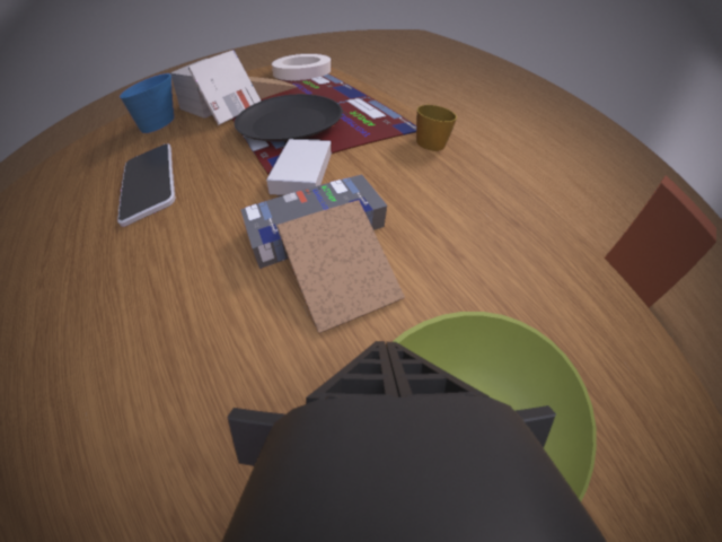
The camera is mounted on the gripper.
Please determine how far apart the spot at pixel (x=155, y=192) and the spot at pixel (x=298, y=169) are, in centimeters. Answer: 16.4 cm
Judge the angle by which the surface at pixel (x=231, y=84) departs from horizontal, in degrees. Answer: 55°
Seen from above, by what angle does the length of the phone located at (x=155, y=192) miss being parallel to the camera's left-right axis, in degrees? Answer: 60°
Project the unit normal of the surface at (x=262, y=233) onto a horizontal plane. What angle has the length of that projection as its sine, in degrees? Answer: 0°
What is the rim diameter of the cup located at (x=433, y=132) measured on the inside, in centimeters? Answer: 4.6 cm
